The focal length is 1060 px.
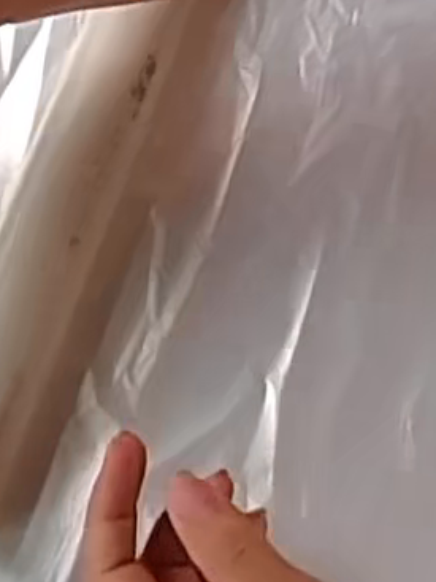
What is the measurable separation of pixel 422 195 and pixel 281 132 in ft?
0.21

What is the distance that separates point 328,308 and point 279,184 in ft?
0.18

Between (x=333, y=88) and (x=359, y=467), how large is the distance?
0.515ft

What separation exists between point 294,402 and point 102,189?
0.362 ft

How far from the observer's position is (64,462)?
1.332 ft

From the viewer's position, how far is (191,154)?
0.44 meters

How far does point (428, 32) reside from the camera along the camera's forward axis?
1.501 feet

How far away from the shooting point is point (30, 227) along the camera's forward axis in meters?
0.39

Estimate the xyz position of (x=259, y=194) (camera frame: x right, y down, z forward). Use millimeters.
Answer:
(17, -40, 435)

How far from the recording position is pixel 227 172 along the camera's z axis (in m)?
0.43

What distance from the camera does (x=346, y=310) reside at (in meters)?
0.43

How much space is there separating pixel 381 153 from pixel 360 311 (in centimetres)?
6.9

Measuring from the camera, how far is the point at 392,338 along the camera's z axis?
42.5cm

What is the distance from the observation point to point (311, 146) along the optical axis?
442 mm

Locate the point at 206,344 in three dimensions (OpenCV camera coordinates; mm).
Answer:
(-5, 21, 419)

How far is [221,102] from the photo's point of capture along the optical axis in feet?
1.46

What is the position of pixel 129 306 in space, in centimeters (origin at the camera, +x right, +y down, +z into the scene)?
(-3.5, 0.6, 42.1)

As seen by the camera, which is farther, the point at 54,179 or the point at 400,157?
the point at 400,157
